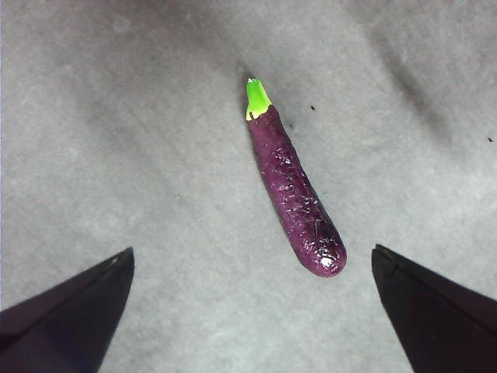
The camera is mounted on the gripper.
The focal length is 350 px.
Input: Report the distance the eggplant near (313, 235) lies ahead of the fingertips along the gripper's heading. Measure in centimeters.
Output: 13.6 centimeters
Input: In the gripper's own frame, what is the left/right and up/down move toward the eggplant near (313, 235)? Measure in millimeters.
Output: 47 millimeters to the right / 63 millimeters down
